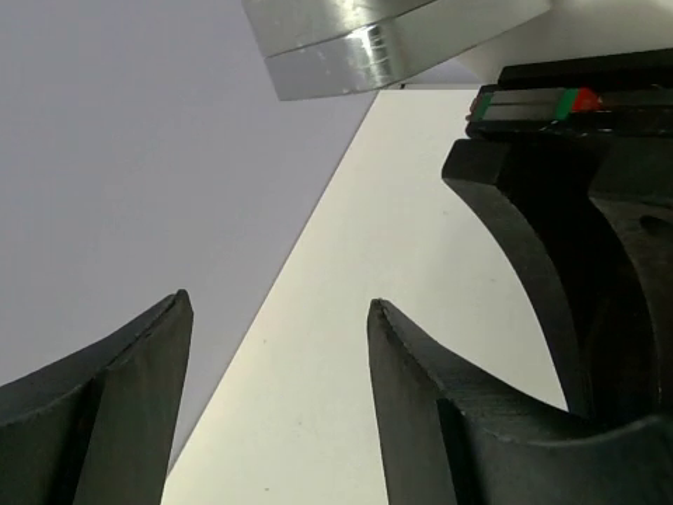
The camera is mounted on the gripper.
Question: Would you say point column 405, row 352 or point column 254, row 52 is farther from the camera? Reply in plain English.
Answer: I think point column 254, row 52.

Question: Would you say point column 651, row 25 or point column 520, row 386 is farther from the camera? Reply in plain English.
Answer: I think point column 520, row 386.

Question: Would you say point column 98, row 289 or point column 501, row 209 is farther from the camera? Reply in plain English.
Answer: I think point column 98, row 289.

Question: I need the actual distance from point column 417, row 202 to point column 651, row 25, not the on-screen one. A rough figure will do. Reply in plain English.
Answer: approx 66 centimeters

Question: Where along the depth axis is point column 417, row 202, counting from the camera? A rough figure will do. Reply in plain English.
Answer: 75 centimeters, roughly.

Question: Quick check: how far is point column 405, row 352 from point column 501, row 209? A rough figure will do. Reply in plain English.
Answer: Around 5 centimeters.

